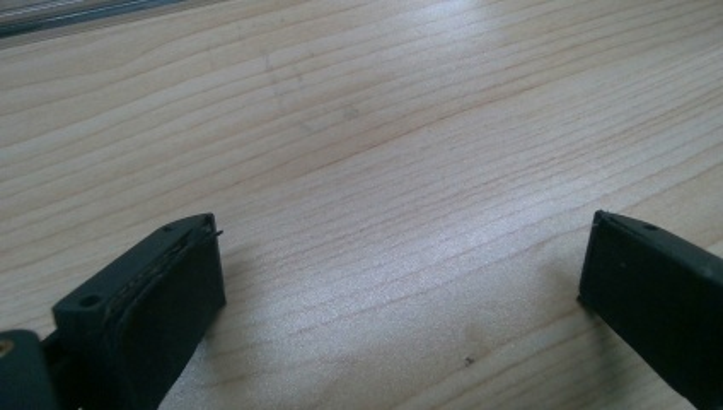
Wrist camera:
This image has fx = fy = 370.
**Is the spot at column 606, row 255 farther from the camera than the spot at column 370, row 204, or is it the other way around?**
the spot at column 370, row 204

**What's the distance to the spot at column 404, row 335 from the camera position, in centimetres?**
9.4 cm

**Give me the depth of the spot at column 352, row 45. I need it in centimetres.**
13.9 cm

**I want to know how far the spot at column 178, row 146 is from the camera. I need it in centimetres.**
12.0 cm

**Estimate how far from the lens the spot at column 23, row 43 is. I need it in centimetres.**
14.1 cm

**distance from camera to the spot at column 638, row 245, in centimetres?**
7.0 cm

